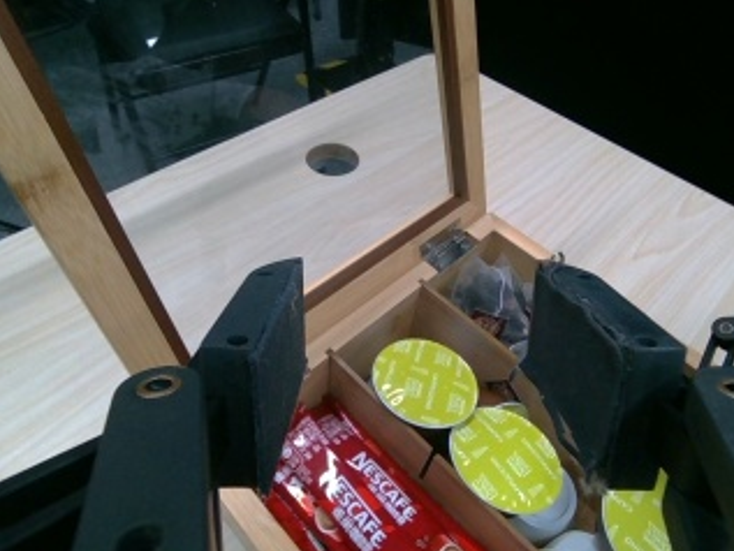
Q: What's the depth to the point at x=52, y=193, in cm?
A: About 16.0 centimetres from the camera.
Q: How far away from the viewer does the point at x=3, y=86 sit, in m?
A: It's 0.143 metres away.
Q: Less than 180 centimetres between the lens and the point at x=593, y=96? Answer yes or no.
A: Yes
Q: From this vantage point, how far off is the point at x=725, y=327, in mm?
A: About 202 millimetres.
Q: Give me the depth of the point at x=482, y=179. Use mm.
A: 316 millimetres, roughly.
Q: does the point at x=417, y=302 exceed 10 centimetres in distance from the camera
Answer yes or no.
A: Yes
